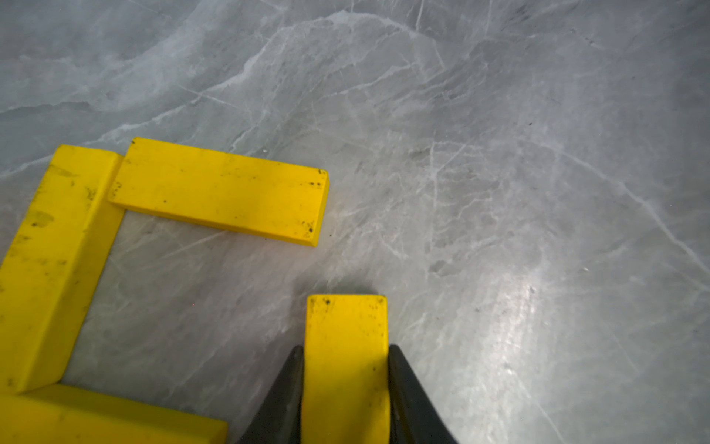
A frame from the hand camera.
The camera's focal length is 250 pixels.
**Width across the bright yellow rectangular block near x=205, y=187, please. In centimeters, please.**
3.0 centimetres

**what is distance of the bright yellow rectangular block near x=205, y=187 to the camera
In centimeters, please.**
10.5 centimetres

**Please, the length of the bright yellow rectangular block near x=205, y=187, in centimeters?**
9.1 centimetres

